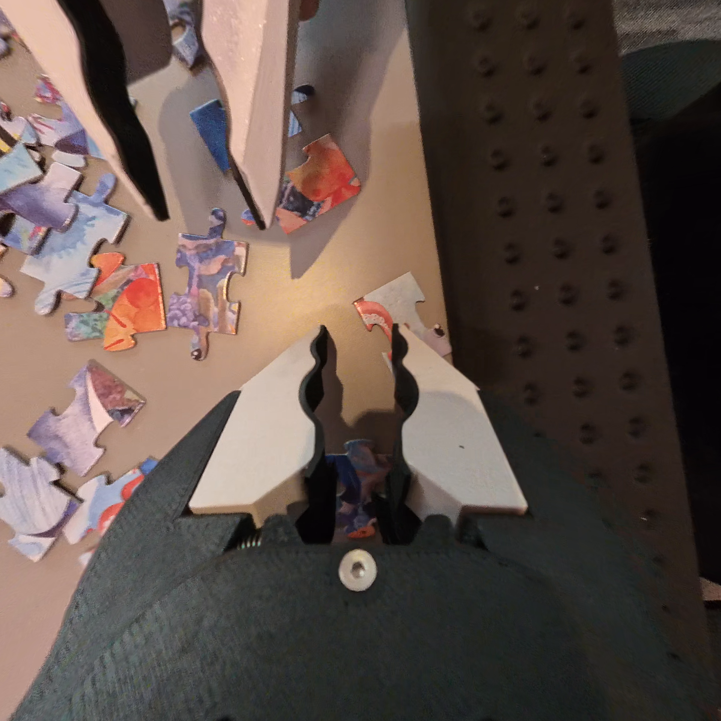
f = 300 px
I'm checking: the spot at (x=236, y=123) further than 20 cm from the camera?
Answer:
No
So how far away from us is the dark perforated strip at (x=546, y=273) in this picture in centimeters? Just the number.
Answer:
14.0
So how far is the dark perforated strip at (x=546, y=273) from the spot at (x=594, y=387) in centimeters? Just the number.
Answer:
5.7
From this vantage point, how far off is the spot at (x=372, y=6) in centimeters? Just the number.
Answer:
15.8
is the red curl at (x=376, y=310) closer than 30 cm to the camera
Answer:
Yes
What distance separates the spot at (x=683, y=328) from the camera in centimeters? Just the number.
Answer:
14.4
what depth is the spot at (x=594, y=387) at
(in centimeters) Just the number.
Answer:
13.9
